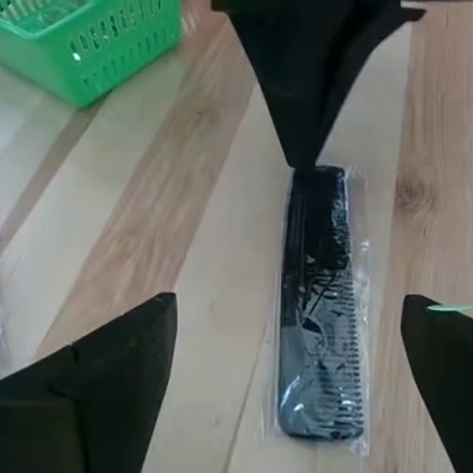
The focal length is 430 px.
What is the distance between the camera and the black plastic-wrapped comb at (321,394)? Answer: 15.5 centimeters
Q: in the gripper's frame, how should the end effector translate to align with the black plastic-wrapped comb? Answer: right by 1.6 centimeters, then down by 5.2 centimeters
